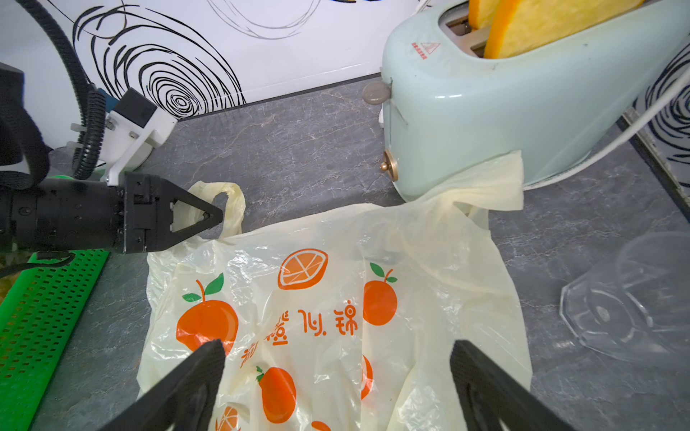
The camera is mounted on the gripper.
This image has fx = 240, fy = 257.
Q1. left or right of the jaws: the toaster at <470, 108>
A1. right

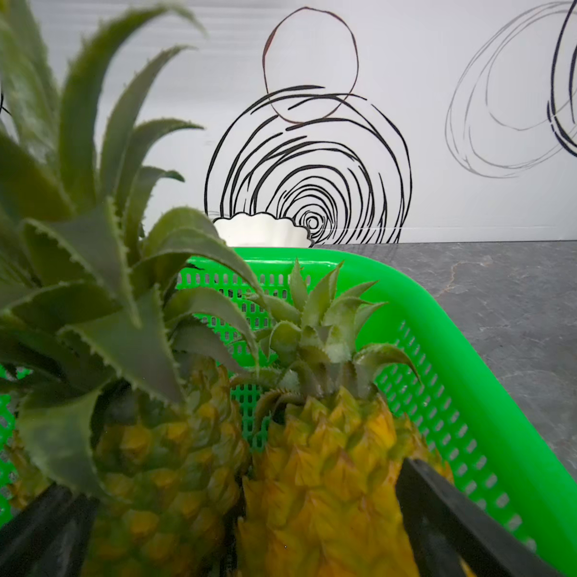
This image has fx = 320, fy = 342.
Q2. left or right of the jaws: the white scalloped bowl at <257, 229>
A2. right

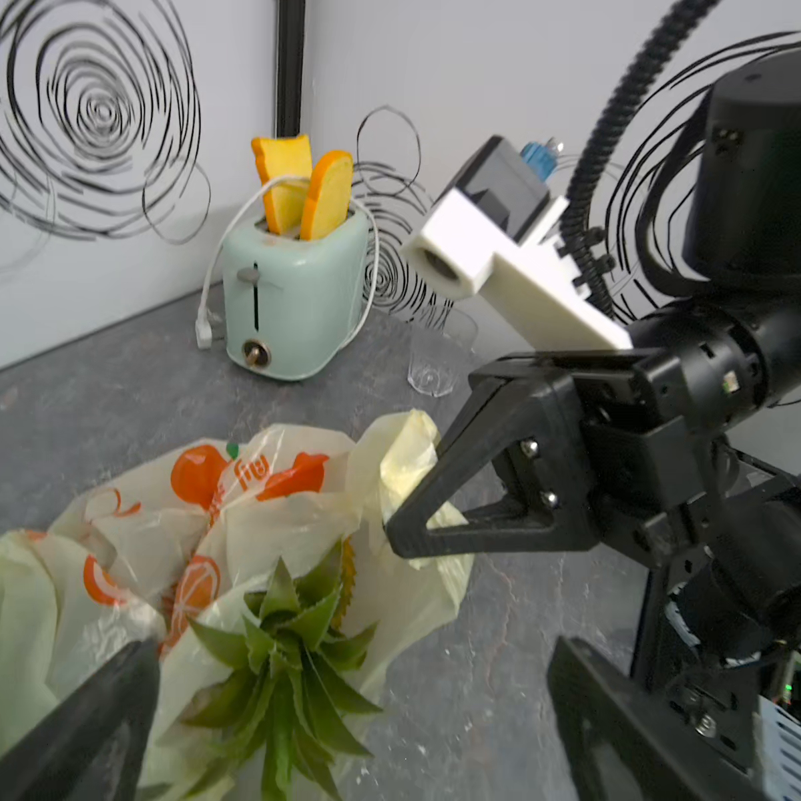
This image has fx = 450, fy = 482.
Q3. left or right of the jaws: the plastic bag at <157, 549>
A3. left

